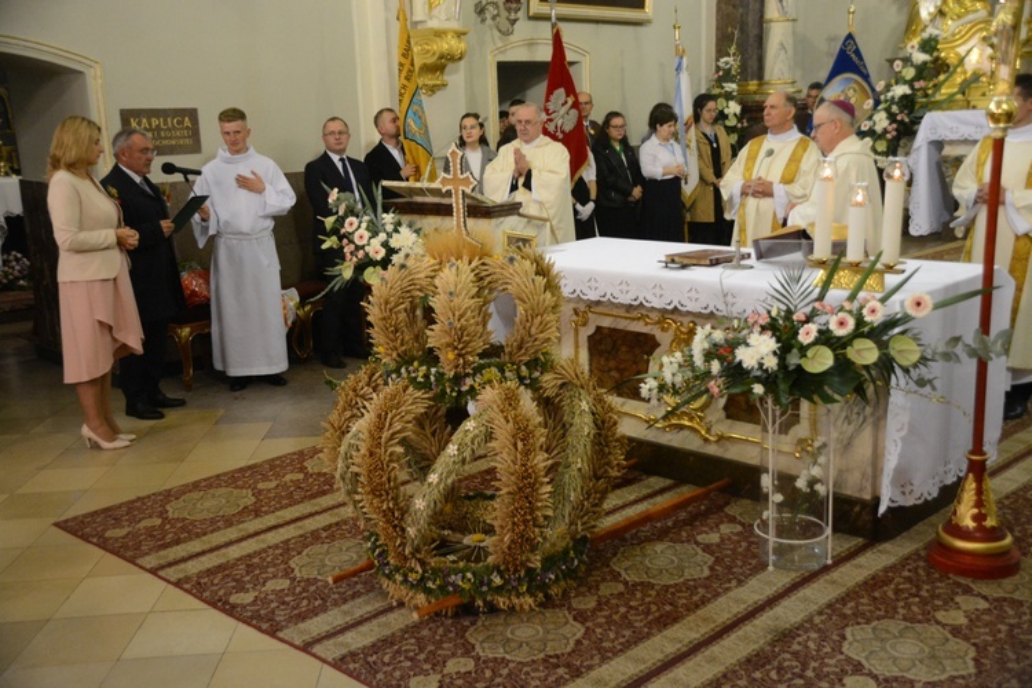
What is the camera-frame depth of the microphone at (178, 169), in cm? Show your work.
Opposite edges: (160, 167), (202, 173)
Real size across the line of sight: about 28.1 cm
Size in pixels = sqrt((202 - 160)^2 + (173 - 167)^2) = 42 px
Focal length: about 1070 px
Depth = focal length * real size / size in pixels = 1070 * 28.1 / 42 = 715.9 cm
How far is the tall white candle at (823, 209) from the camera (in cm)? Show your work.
Opposite edges: (826, 158), (822, 261)
Real size across the line of sight: about 39.5 cm
Size in pixels = sqrt((826 - 822)^2 + (261 - 158)^2) = 103 px
Depth = focal length * real size / size in pixels = 1070 * 39.5 / 103 = 410.3 cm
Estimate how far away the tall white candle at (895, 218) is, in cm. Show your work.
Opposite edges: (896, 157), (891, 267)
Real size across the line of sight: about 40.5 cm
Size in pixels = sqrt((896 - 891)^2 + (267 - 157)^2) = 110 px
Depth = focal length * real size / size in pixels = 1070 * 40.5 / 110 = 394.0 cm
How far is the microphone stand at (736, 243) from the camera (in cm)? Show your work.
Opposite edges: (743, 181), (747, 270)
Real size across the line of sight: about 38.2 cm
Size in pixels = sqrt((747 - 743)^2 + (270 - 181)^2) = 89 px
Depth = focal length * real size / size in pixels = 1070 * 38.2 / 89 = 459.3 cm
